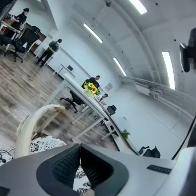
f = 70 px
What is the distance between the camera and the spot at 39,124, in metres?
0.81 metres
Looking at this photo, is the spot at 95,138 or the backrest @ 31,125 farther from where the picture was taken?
the spot at 95,138
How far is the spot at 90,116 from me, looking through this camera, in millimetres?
3441 millimetres
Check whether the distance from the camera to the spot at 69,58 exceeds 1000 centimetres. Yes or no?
no
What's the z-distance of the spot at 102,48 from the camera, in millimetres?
4380 millimetres
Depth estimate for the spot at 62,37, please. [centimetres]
369 centimetres
